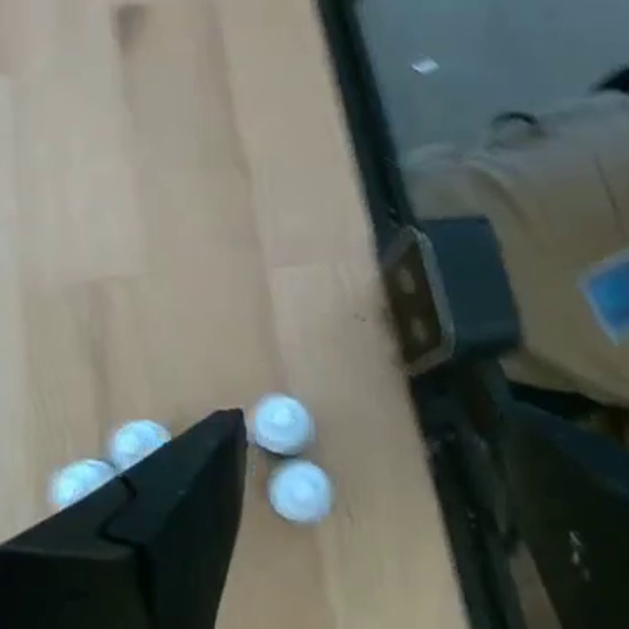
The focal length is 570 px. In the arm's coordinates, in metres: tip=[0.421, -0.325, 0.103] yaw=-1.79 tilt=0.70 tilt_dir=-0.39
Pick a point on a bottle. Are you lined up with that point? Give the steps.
Bottle: pixel (282, 418)
Going straight down, the gripper lands at: (304, 466)
Gap right in the picture: about -0.012 m
Gap up in the picture: about 0.009 m
Picture right, in the arm's axes = (cos(yaw), sin(yaw)) = (cos(-1.79), sin(-1.79)) = (-0.217, -0.976)
Picture up, in the arm's axes = (-sin(yaw), cos(yaw)) = (0.976, -0.217)
Move = gap right * picture right + gap up * picture up = -0.012 * (-0.217, -0.976) + 0.009 * (0.976, -0.217) = (0.011, 0.010) m
Target = tip + move = (0.421, -0.325) + (0.011, 0.010) = (0.432, -0.315) m
Length of the move = sqrt(0.011^2 + 0.010^2) = 0.015 m
Lined up (within 0.02 m)? 0.015 < 0.02, so yes
